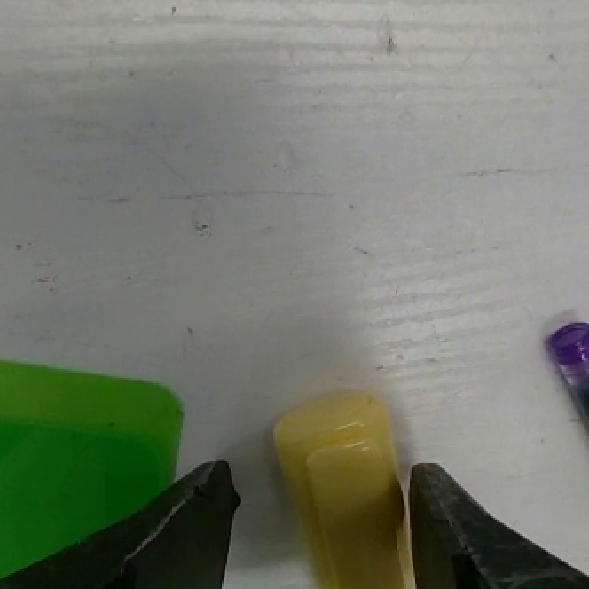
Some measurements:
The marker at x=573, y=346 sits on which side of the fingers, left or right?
Right
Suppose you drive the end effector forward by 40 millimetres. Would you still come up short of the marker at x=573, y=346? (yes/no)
No
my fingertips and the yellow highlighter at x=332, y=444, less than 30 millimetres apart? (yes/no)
Yes
